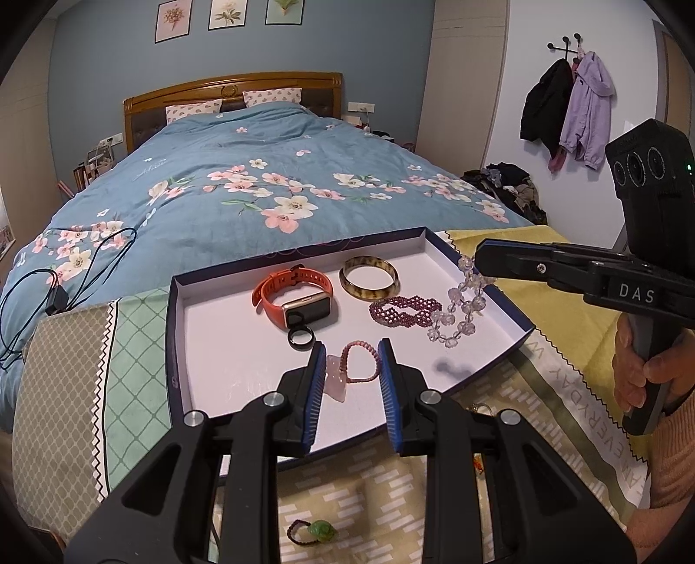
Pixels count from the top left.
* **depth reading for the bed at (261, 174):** 699 millimetres
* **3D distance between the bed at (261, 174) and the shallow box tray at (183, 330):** 617 millimetres
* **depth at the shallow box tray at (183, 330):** 201 millimetres
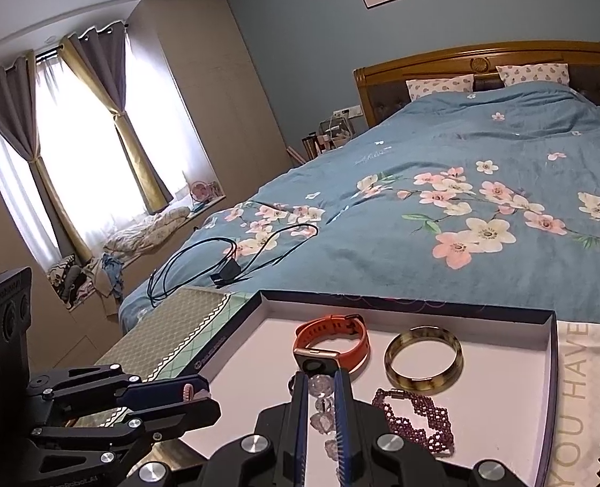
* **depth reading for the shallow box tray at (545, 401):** 149 millimetres
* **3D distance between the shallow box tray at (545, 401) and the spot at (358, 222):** 490 millimetres
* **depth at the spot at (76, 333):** 1675 millimetres
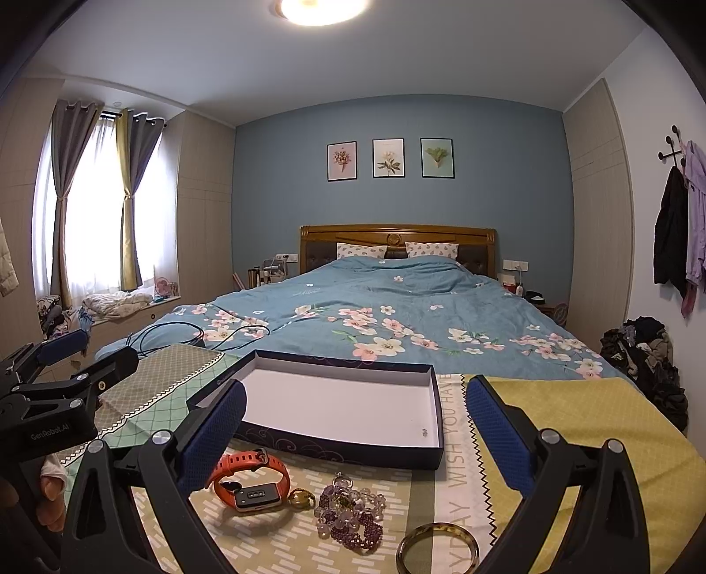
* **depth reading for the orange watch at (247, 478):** 207 millimetres
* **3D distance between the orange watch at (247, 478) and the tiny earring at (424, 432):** 200 millimetres
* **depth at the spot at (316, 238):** 2487 millimetres
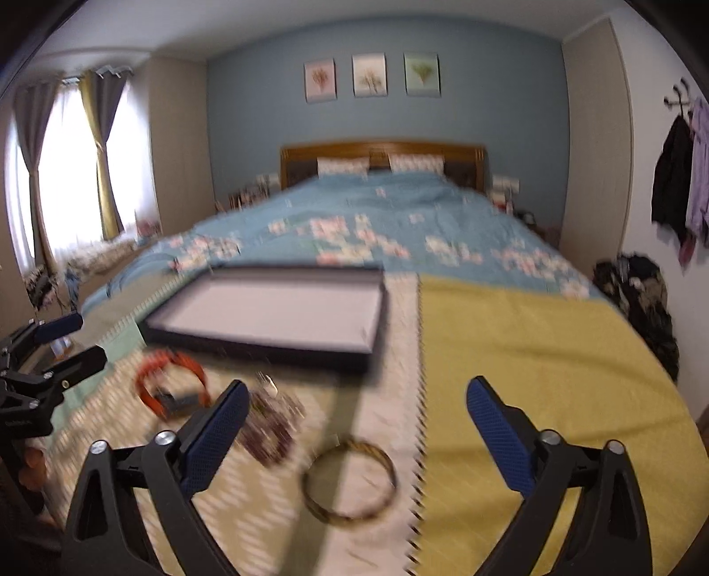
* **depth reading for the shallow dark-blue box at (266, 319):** 317 millimetres
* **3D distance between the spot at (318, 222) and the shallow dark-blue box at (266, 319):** 637 millimetres
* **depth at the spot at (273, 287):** 390 millimetres
